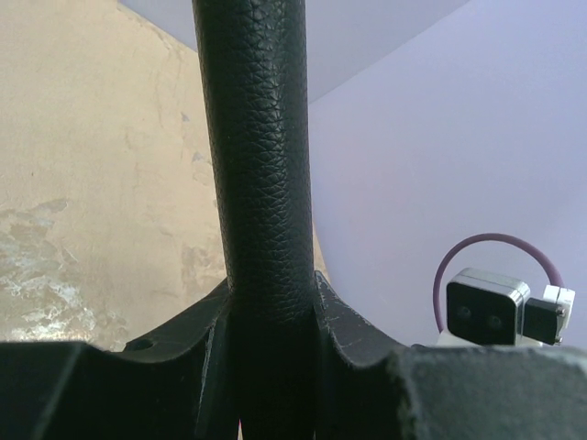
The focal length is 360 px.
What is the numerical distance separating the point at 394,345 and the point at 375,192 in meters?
0.749

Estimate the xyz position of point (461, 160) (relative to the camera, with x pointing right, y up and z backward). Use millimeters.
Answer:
(326, 124, -714)

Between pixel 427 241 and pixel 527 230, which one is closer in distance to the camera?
pixel 527 230

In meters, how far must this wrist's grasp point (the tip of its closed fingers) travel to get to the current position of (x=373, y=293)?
0.663

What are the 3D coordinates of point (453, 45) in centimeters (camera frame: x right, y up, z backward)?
(32.7, 37.6, -75.1)

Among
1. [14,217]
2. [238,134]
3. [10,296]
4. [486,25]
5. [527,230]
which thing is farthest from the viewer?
[486,25]

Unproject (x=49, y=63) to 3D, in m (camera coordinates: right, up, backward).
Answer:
(-0.291, 0.185, -0.410)

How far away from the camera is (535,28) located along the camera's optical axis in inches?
26.39

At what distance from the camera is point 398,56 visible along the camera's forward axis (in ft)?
2.681

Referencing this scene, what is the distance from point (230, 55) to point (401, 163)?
746 millimetres

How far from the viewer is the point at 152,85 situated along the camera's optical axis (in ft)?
1.783

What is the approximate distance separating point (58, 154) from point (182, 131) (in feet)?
0.687

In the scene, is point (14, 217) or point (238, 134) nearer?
point (238, 134)

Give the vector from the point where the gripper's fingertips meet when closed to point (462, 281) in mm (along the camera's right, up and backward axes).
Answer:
(110, -12, -73)

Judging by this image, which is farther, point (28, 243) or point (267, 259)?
point (28, 243)

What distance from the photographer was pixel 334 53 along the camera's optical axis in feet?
2.580

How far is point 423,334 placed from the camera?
27.97 inches

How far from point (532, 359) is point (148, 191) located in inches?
18.97

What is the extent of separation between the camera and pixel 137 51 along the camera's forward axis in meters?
0.543

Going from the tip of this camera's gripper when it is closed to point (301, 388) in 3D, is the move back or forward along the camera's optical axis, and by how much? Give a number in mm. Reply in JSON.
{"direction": "back", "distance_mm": 48}

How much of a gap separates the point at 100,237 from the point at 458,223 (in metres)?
0.617

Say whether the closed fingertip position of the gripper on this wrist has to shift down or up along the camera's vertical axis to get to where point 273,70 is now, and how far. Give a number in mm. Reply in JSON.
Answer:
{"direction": "up", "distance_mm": 59}

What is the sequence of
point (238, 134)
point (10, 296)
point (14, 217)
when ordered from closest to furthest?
point (238, 134) < point (10, 296) < point (14, 217)

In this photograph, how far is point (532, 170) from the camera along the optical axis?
2.111 ft

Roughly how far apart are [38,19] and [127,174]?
0.678 feet

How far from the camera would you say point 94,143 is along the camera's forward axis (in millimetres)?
420

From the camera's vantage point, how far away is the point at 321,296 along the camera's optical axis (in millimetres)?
110
